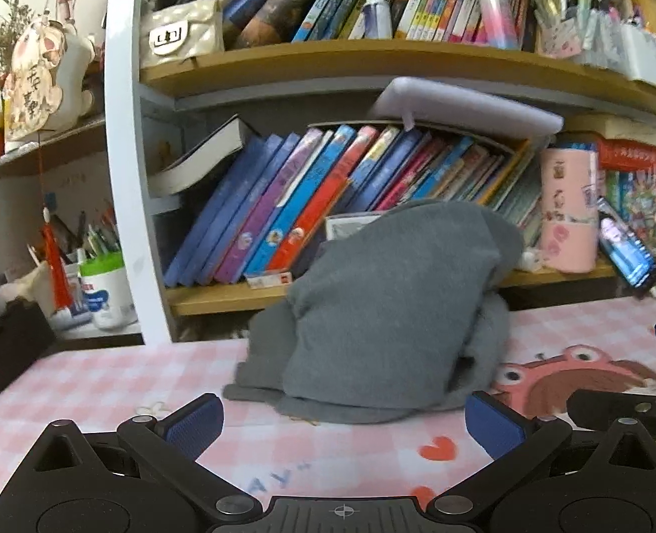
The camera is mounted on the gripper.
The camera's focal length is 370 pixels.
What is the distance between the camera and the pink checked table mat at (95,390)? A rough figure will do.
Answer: roughly 31 cm
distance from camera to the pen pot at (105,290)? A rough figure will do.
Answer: roughly 46 cm
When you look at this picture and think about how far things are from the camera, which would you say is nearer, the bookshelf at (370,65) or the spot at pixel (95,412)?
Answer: the spot at pixel (95,412)
